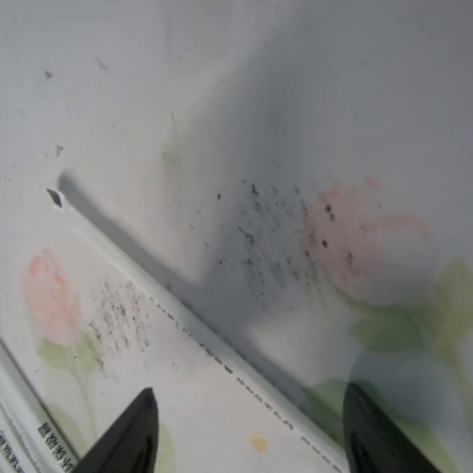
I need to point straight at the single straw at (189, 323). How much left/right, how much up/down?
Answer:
2.4 cm to the left and 0.7 cm up
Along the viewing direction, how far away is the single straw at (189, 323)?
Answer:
around 11.6 cm
